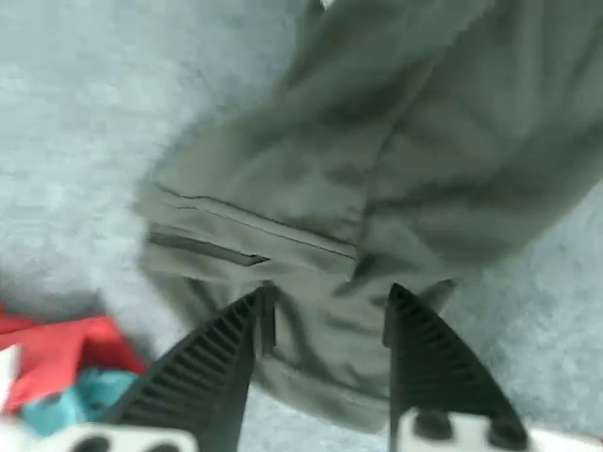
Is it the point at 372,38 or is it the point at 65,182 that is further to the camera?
the point at 65,182

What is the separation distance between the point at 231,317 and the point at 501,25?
0.168 meters

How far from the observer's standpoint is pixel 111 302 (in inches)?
9.23

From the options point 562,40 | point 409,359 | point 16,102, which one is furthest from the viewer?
point 16,102

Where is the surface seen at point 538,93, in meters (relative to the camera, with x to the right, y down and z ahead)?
(0.106, -0.059, 0.190)

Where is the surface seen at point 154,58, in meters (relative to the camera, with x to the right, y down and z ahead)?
(-0.068, -0.079, 0.200)

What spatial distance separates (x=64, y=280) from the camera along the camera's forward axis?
0.761 feet

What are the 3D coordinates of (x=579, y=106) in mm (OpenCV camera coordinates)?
(125, -54, 190)

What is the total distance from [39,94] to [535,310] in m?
0.272

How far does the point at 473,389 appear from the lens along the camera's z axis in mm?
85

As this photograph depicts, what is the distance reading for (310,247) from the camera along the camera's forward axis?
0.214 metres

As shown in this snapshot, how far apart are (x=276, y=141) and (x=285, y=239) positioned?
49mm

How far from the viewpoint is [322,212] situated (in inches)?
8.30

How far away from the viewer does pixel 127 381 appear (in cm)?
22.1

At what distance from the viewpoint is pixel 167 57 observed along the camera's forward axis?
0.200m

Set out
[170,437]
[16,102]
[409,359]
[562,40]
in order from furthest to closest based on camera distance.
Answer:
[16,102] → [562,40] → [409,359] → [170,437]

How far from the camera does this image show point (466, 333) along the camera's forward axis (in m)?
0.229

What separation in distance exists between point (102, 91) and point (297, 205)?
0.356 feet

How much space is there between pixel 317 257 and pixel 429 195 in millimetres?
63

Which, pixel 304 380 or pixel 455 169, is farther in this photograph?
pixel 304 380

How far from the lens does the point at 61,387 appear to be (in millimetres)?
203

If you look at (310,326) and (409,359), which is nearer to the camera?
(409,359)

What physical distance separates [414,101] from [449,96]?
0.052 feet
